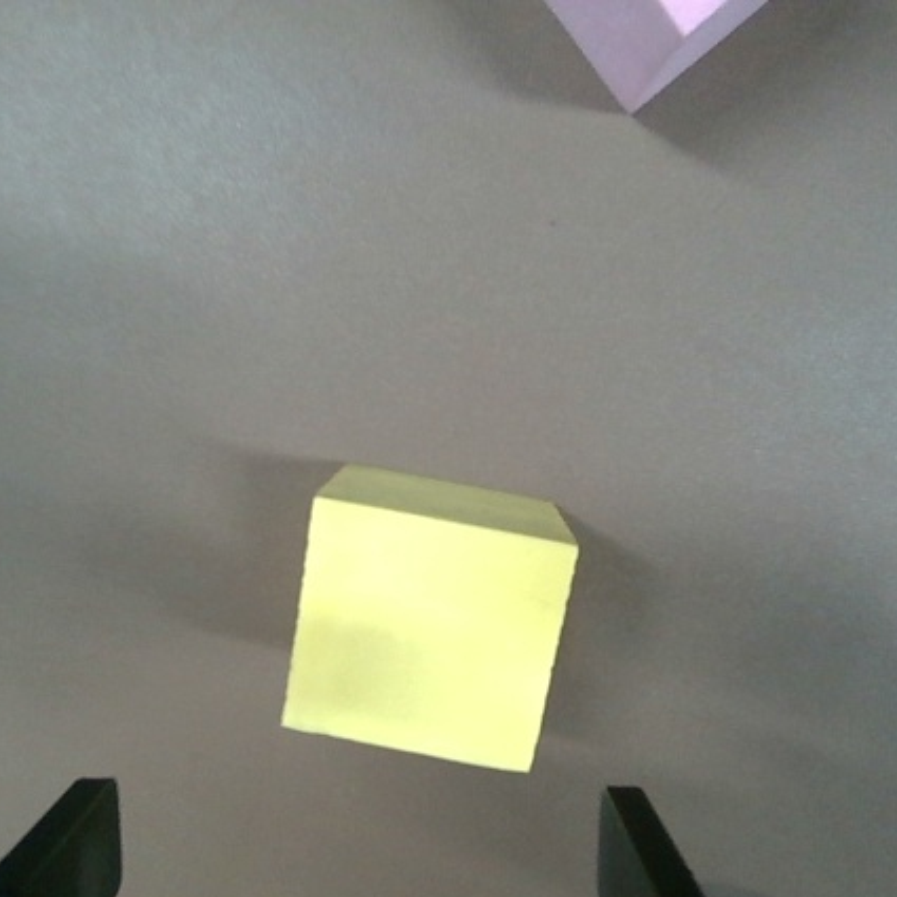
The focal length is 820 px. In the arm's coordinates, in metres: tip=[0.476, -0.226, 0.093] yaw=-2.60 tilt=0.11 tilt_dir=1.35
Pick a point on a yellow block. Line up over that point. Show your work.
Yellow block: at (431, 644)
Where the gripper would land: (382, 739)
Error right in the image ~ 0.013 m
Error up in the image ~ 0.025 m
Image right, in the arm's axes = (cos(yaw), sin(yaw)) = (cos(-2.60), sin(-2.60)) = (-0.857, -0.516)
Image up, in the arm's axes = (-sin(yaw), cos(yaw)) = (0.516, -0.857)
Move = error right * image right + error up * image up = 0.013 * (-0.857, -0.516) + 0.025 * (0.516, -0.857) = (0.002, -0.028) m
Target = tip + move = (0.476, -0.226) + (0.002, -0.028) = (0.478, -0.254) m
Distance to move = sqrt(0.002**2 + (-0.028)**2) = 0.028 m
Lined up to begin with (within 0.02 m)? 0.028 >= 0.02, so no
